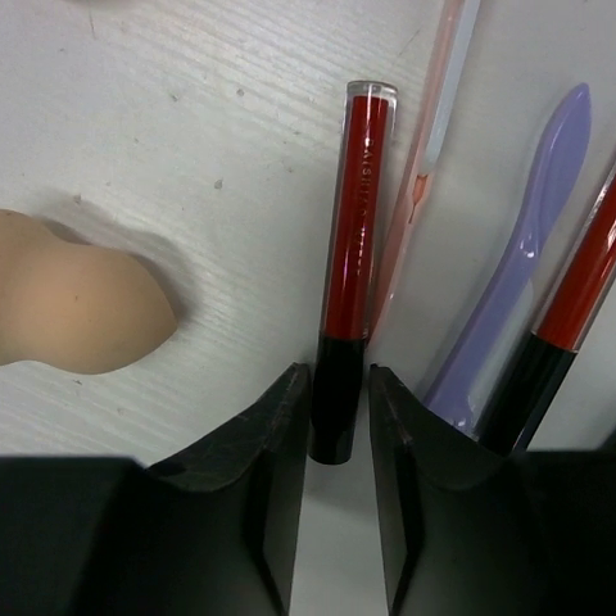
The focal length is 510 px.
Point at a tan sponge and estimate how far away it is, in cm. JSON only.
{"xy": [42, 295], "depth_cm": 11.7}
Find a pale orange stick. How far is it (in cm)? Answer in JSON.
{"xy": [410, 193], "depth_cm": 13.8}
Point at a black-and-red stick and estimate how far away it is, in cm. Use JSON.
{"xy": [354, 231], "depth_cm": 13.5}
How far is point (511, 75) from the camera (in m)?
0.132
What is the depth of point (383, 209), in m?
0.138
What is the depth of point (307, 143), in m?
0.135
